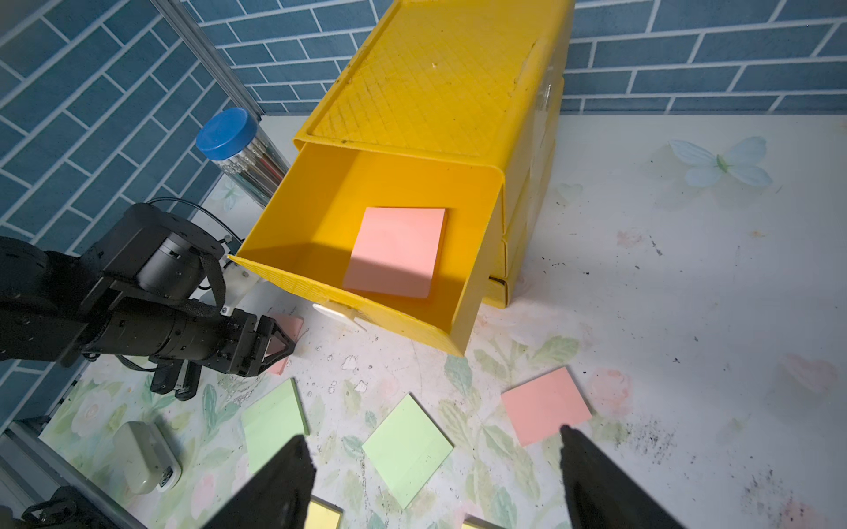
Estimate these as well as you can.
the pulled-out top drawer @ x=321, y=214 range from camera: 0.298 m
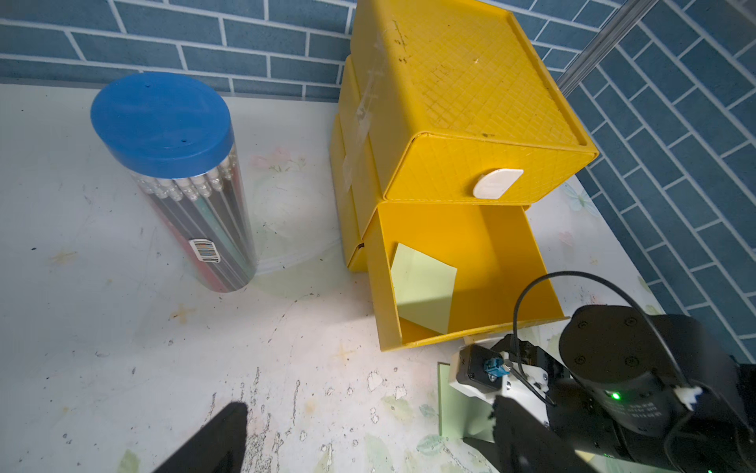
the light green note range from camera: 0.297 m
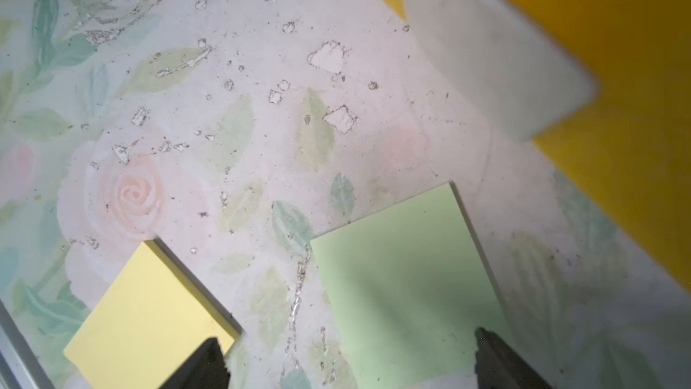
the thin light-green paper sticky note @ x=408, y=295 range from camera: 0.156 m
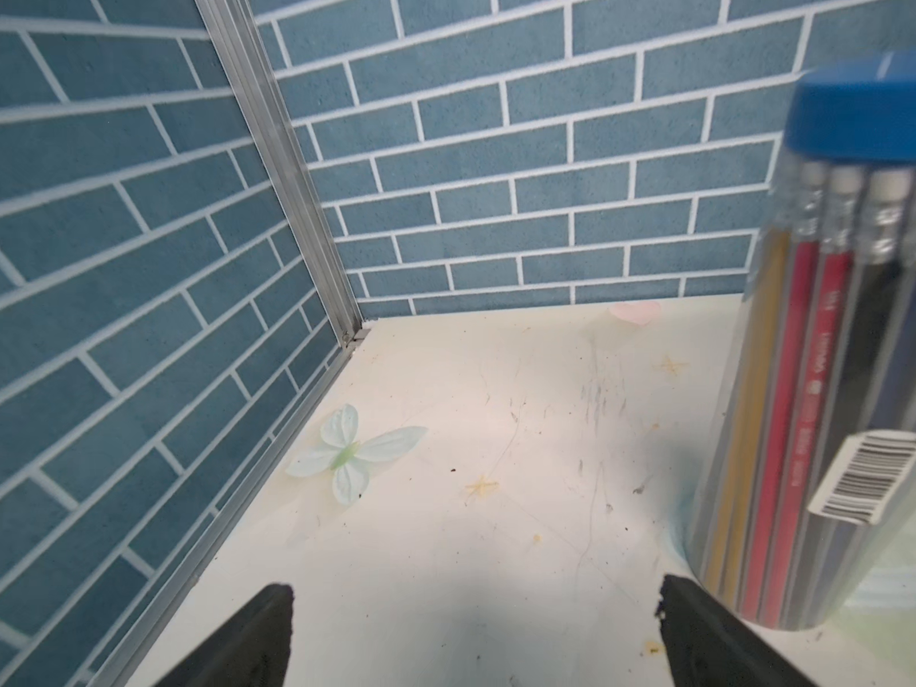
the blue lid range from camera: 0.076 m
